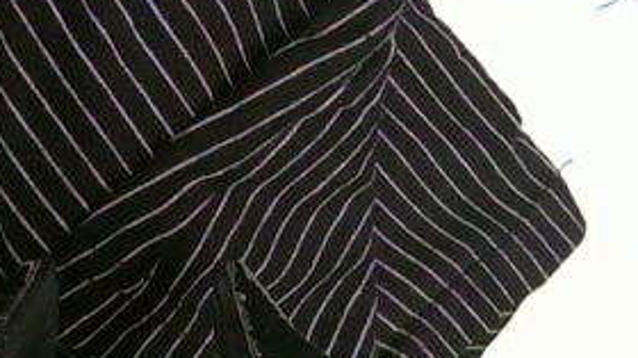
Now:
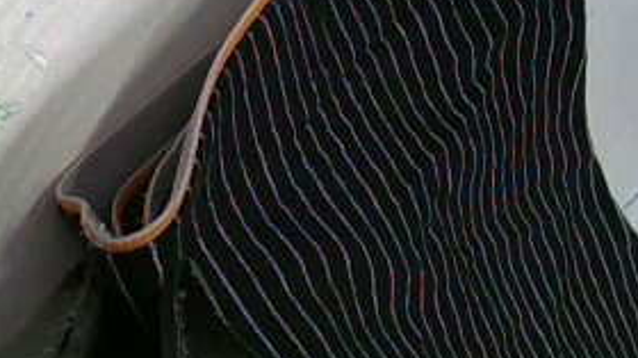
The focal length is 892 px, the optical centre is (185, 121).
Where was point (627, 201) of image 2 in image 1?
[598, 7]
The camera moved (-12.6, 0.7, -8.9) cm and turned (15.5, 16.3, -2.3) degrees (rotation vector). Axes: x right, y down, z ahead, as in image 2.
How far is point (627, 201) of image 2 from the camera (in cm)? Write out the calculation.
Match in image 1: (598, 7)
Lens distortion: small
Corrected for the turn = (598, 7) rotated by (-15.5, -16.3, 2.3) degrees = (318, 261)
Shift in x = 318 - 627 = -309 px
Pixels from centre = 318 - 185 = 133 px
Depth = (focal length * move right - pixels from centre * move ahead) / shift = (892 * (-12.6) - 133 * (-8.9)) / (-309) = (-11239.2 - (-1183.7)) / (-309) = -10055.5 / (-309) = 32.5 cm
